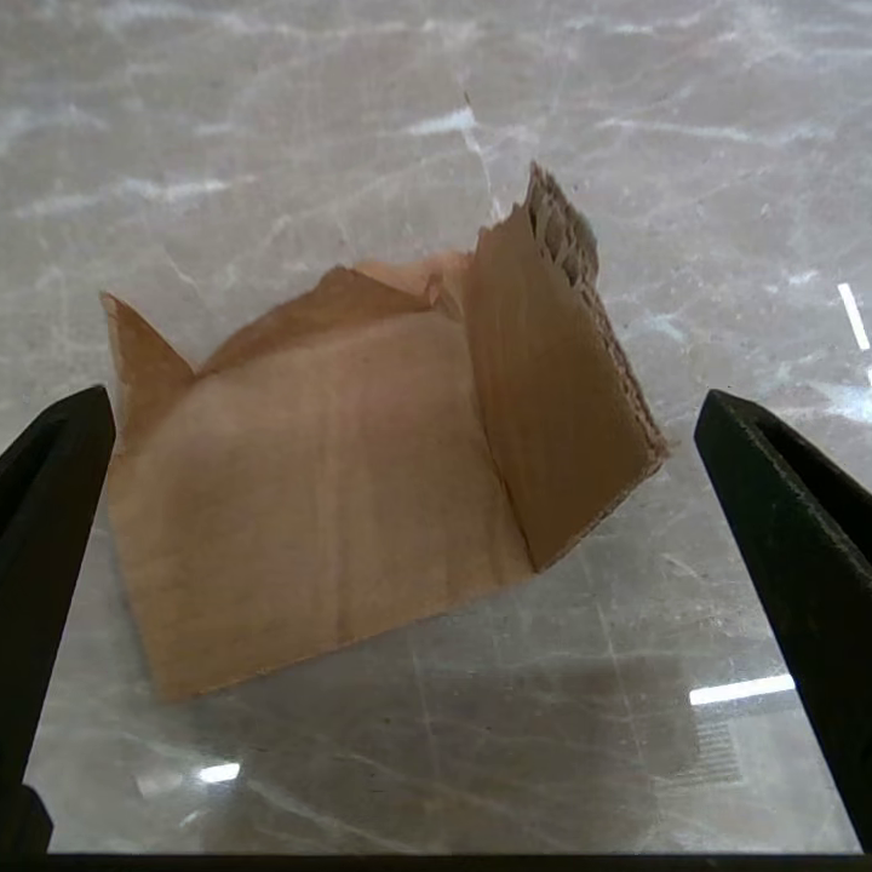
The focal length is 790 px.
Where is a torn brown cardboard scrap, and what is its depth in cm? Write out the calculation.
Position in the image: (310, 492)
Edges: (323, 279), (426, 616)
Apparent size = √((426 - 323)² + (616 - 279)²) = 352 px
True size ≈ 7.7 cm
Depth = focal length × true size / apparent size = 790 × 7.7 / 352 = 17.3 cm
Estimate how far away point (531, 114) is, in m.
0.198
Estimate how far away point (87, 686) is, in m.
0.167
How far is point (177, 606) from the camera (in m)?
0.165
